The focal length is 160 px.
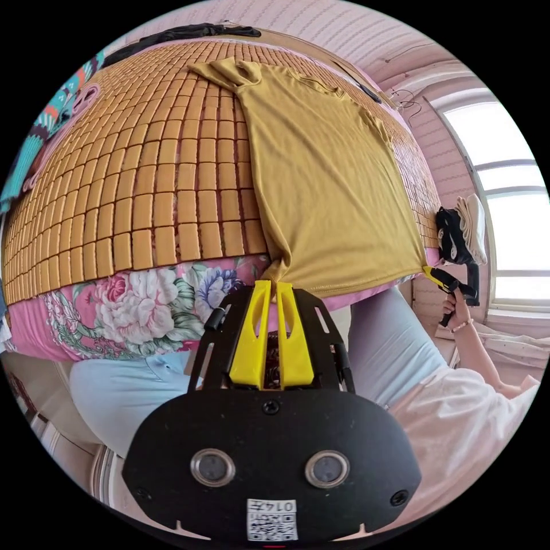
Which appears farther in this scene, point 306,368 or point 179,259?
point 179,259

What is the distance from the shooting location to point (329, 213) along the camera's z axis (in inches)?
8.95

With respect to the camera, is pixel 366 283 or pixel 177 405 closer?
pixel 177 405

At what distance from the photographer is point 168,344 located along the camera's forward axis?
15.5 cm

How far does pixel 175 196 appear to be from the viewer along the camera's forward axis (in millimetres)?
144

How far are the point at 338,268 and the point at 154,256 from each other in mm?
241

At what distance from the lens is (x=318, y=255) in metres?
0.219

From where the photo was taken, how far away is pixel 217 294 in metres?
0.165

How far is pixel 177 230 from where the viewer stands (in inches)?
5.71

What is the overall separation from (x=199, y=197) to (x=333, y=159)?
0.797 ft

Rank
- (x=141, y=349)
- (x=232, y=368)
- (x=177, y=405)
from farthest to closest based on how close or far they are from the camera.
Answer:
(x=141, y=349) → (x=232, y=368) → (x=177, y=405)

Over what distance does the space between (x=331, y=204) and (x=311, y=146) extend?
11.4cm

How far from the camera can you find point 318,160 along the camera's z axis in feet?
0.728

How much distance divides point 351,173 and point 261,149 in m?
0.184

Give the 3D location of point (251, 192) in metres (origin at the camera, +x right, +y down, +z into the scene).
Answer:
(-0.032, -0.108, 0.179)

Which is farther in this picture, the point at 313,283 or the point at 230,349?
the point at 313,283

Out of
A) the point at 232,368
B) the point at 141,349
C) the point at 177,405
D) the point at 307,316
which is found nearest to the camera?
the point at 177,405

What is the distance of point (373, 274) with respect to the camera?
28.0 centimetres

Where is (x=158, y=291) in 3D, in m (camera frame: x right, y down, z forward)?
(-0.120, 0.011, 0.138)

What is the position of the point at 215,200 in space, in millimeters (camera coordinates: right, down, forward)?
(-71, -91, 162)

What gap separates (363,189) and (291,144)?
168 mm

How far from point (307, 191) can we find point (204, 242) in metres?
0.158

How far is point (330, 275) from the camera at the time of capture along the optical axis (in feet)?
0.755
